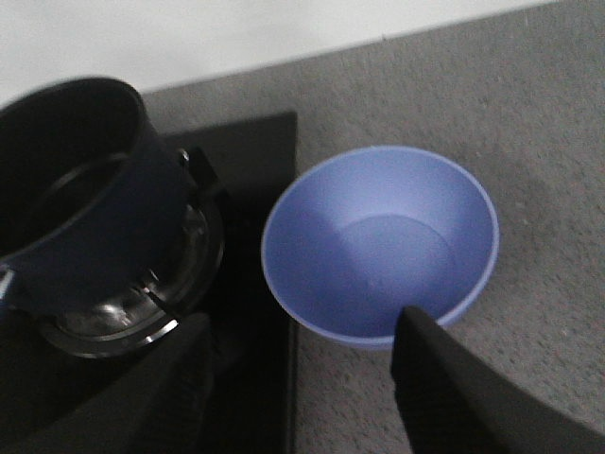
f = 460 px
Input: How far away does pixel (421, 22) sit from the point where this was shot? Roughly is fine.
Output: 53 cm
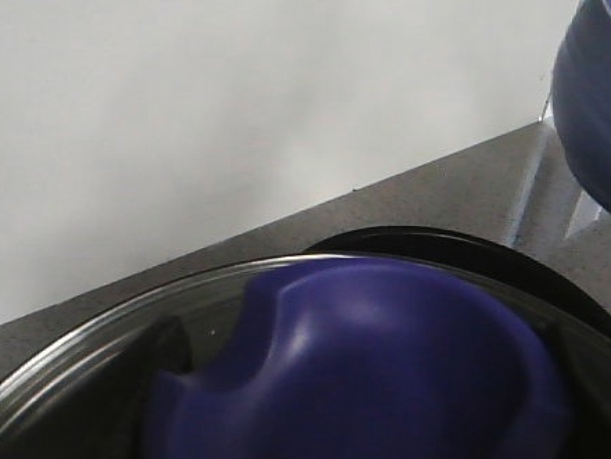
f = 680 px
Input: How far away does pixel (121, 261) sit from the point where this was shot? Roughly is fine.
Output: 51 cm
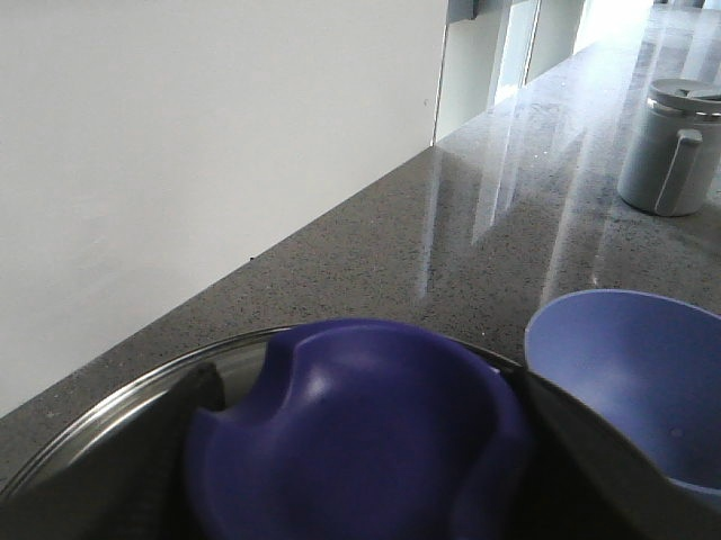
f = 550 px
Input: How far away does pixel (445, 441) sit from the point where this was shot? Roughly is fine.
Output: 11 cm
